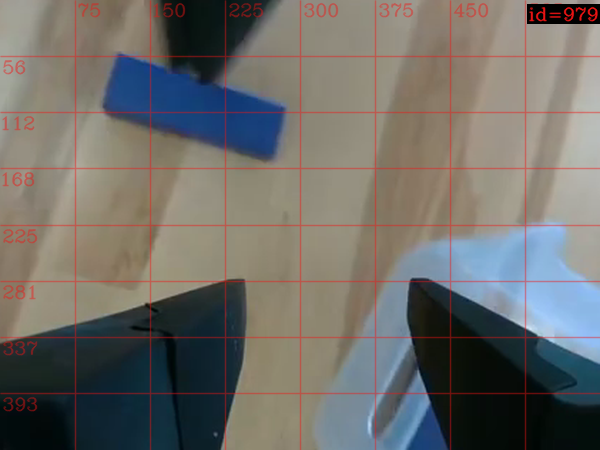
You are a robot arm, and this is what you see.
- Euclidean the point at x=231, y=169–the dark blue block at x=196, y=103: 34 mm
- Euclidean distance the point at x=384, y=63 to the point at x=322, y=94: 37 mm
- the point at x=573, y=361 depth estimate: 68 mm
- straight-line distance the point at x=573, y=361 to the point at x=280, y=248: 160 mm
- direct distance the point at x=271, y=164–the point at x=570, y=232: 178 mm
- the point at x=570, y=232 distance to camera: 267 mm
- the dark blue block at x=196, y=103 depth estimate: 198 mm
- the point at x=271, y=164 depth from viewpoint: 218 mm
